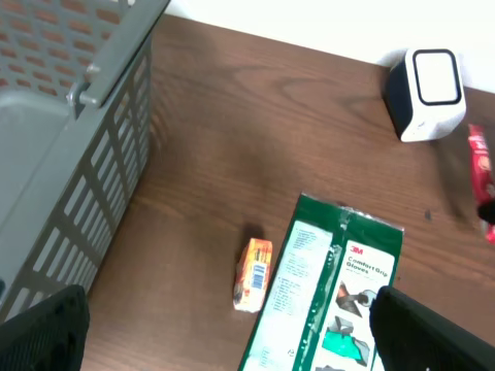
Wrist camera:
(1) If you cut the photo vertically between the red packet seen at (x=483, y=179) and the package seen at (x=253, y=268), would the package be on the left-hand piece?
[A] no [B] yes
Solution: [B]
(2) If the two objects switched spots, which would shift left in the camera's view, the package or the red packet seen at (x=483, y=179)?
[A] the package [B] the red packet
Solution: [B]
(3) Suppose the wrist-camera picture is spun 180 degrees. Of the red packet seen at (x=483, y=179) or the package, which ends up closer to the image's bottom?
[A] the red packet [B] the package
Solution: [A]
